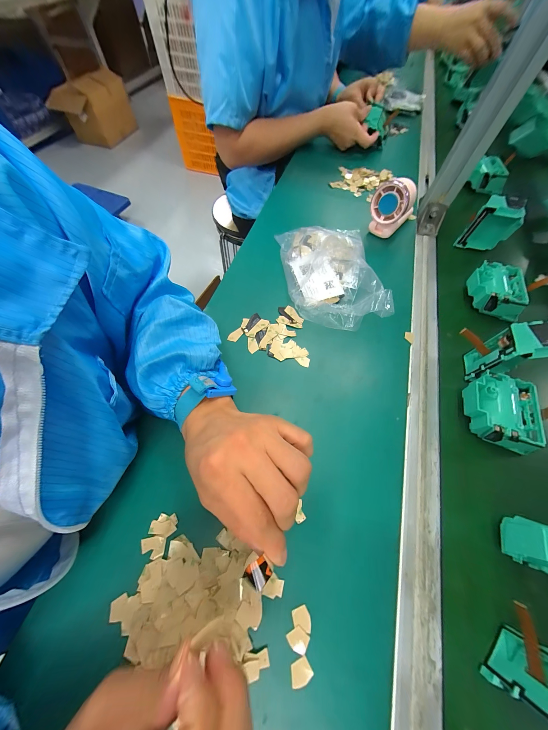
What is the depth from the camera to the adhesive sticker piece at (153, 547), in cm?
21.7
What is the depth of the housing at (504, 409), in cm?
27.2
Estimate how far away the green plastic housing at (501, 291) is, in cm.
36.0
